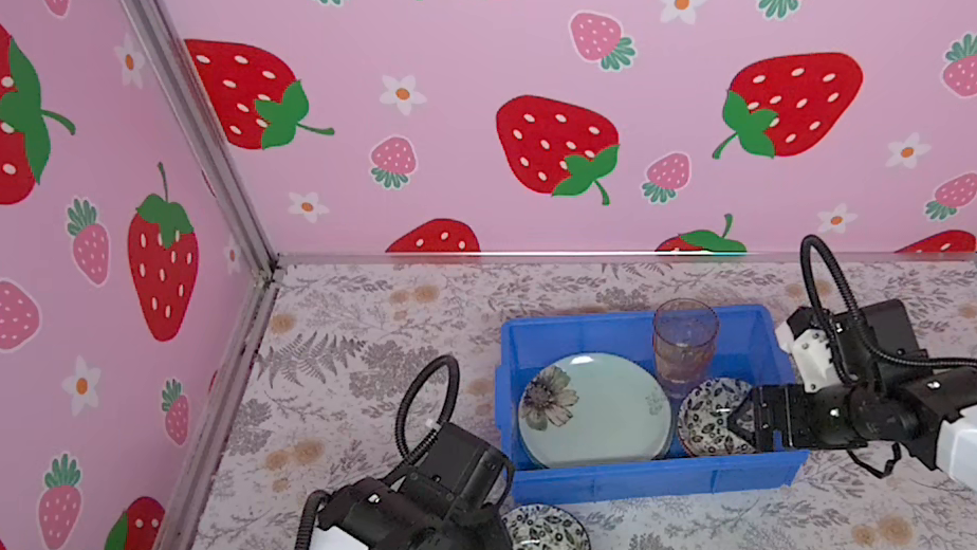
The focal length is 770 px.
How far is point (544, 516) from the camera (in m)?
0.874
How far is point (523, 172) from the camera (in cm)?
115.3
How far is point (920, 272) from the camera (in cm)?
123.3
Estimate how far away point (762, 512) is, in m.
0.965
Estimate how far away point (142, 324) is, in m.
0.956
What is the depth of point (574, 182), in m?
1.171
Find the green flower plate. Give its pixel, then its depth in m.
(586, 409), 1.024 m
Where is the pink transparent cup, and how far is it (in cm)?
(684, 329), 102.8 cm
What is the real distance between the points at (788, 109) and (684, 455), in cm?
50.5
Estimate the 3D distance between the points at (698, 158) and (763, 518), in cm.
52.4
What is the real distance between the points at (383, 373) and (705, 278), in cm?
51.4
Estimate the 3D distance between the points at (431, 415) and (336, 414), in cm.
13.1
